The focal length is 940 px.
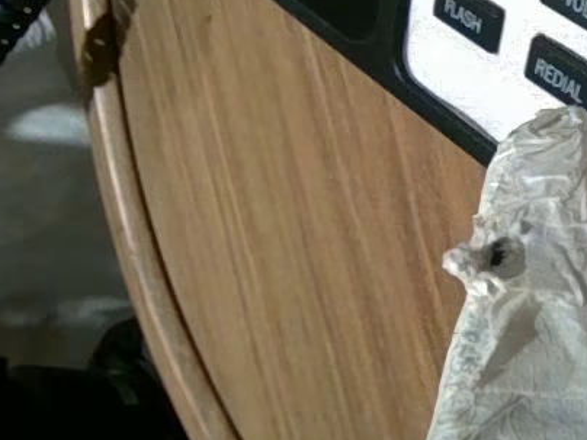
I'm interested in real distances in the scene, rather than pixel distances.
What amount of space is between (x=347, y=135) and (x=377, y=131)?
1.2cm

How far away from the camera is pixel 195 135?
30.1 centimetres

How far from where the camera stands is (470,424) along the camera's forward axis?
0.076 meters

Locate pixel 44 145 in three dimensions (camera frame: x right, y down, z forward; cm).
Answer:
(-13.7, -4.2, 57.8)

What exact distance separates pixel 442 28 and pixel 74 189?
0.468 m

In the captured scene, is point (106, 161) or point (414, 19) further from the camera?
point (106, 161)

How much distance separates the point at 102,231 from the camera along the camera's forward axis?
63.4 cm

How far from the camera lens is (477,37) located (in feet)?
0.485

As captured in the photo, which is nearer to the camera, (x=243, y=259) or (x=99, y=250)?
(x=243, y=259)

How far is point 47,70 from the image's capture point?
560mm

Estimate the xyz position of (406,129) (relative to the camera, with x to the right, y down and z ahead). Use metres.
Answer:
(0.026, -0.021, 0.218)

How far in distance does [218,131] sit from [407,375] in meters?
0.099

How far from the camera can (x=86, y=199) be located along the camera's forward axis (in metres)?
0.609

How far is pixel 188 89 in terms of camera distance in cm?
29.9

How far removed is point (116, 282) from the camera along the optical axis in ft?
2.200

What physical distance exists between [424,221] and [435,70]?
63 mm

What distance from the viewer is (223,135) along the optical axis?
0.940ft

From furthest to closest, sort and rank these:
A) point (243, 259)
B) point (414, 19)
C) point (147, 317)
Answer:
1. point (147, 317)
2. point (243, 259)
3. point (414, 19)

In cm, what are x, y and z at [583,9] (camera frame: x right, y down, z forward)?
(4.0, -3.0, 12.6)

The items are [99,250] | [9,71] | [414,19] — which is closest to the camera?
[414,19]
